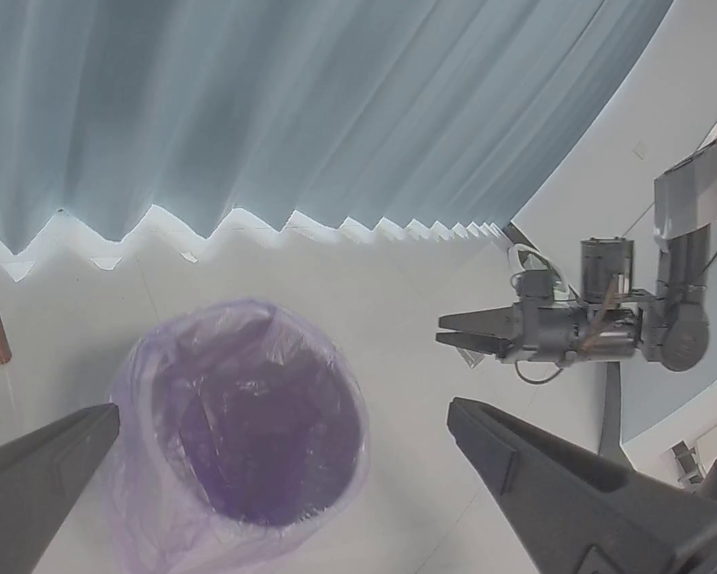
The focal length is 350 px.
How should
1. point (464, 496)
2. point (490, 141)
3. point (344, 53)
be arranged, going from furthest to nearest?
point (490, 141), point (464, 496), point (344, 53)

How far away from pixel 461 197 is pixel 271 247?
3.024 ft

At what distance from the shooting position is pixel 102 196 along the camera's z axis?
0.478m

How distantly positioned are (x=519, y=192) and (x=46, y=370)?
6.930 feet

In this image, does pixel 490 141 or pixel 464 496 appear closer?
pixel 464 496

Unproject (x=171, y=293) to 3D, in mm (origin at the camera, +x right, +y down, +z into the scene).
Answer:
(-347, 20, 603)

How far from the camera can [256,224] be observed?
890mm

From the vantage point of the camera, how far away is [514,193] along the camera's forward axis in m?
1.853

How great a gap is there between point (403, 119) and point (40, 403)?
0.926m

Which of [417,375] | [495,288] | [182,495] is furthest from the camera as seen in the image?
[495,288]

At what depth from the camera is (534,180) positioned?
6.298 ft

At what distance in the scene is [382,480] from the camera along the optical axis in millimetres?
617

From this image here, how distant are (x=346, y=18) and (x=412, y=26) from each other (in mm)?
129

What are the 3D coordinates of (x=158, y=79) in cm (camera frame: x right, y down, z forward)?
(-25.6, -27.3, 36.4)

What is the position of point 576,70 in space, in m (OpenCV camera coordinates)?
(0.890, -0.782, 1.144)

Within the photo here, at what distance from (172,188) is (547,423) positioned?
125.2 cm

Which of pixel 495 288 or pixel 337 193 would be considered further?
pixel 495 288

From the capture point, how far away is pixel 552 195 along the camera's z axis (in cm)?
214.1

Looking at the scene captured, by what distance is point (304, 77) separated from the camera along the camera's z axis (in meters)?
0.624

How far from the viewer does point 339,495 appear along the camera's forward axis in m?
0.286

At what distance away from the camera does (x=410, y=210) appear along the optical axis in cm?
131.1

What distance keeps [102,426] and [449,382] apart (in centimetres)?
92.9

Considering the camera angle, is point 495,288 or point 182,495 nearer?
point 182,495
